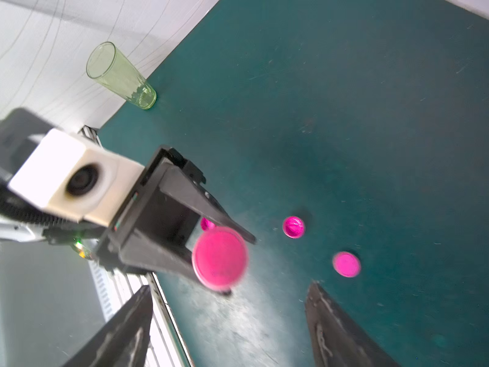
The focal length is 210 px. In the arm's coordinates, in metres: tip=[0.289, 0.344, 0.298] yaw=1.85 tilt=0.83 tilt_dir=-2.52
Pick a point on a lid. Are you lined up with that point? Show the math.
Lid: at (220, 257)
Going straight down, the gripper lands at: (284, 262)
Gap right in the picture ≈ -0.010 m
Gap up in the picture ≈ 0.015 m
Picture right, in the arm's axes = (cos(yaw), sin(yaw)) = (cos(1.85), sin(1.85)) = (-0.276, 0.961)
Picture up, in the arm's axes = (-sin(yaw), cos(yaw)) = (-0.961, -0.276)
Move = gap right · picture right + gap up · picture up = -0.010 · (-0.276, 0.961) + 0.015 · (-0.961, -0.276) = (-0.012, -0.014) m
New position = tip + move = (0.289, 0.344) + (-0.012, -0.014) = (0.277, 0.330) m
Length of the move = √((-0.012)² + (-0.014)²) = 0.018 m
Lined up (within 0.02 m)? 0.018 < 0.02, so yes
